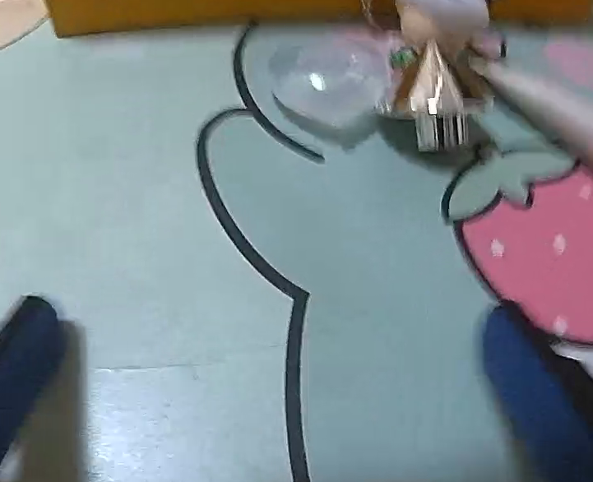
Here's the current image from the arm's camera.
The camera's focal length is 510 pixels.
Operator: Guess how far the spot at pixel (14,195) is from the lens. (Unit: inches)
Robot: 5.3 inches from the camera.
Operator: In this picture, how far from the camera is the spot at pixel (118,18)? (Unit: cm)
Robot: The camera is 17.1 centimeters from the spot at pixel (118,18).
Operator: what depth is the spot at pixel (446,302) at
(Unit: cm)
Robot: Its depth is about 12.8 centimeters.
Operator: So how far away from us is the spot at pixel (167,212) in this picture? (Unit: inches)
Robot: Estimated at 5.4 inches.
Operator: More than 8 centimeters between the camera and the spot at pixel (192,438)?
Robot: Yes.
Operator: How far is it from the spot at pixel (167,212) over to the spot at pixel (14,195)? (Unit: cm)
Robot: 4.9 centimeters or so.
